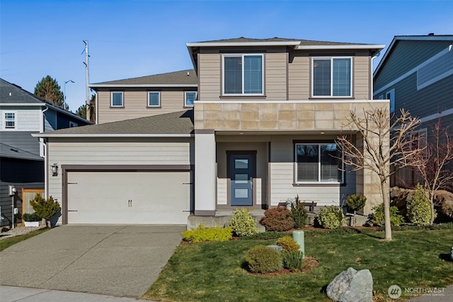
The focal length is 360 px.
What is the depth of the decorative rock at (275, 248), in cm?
777.7
